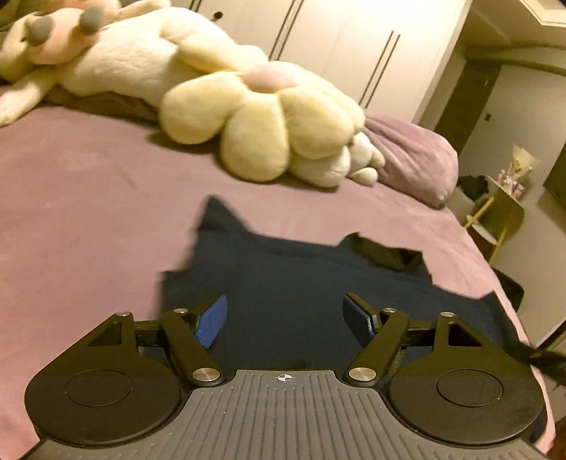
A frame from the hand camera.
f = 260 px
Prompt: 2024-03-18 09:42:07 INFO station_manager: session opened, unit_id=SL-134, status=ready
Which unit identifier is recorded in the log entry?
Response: The unit identifier recorded in the log entry is SL-134.

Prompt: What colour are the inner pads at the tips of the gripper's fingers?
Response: The inner pads at the tips of the gripper's fingers are blue.

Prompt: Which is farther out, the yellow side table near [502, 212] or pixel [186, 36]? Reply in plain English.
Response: For the yellow side table near [502, 212] versus pixel [186, 36], the deeper object is the yellow side table near [502, 212].

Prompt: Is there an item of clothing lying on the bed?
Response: Yes, there is.

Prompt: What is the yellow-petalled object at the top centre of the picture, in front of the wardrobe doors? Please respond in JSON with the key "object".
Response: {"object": "flower-shaped plush cushion"}

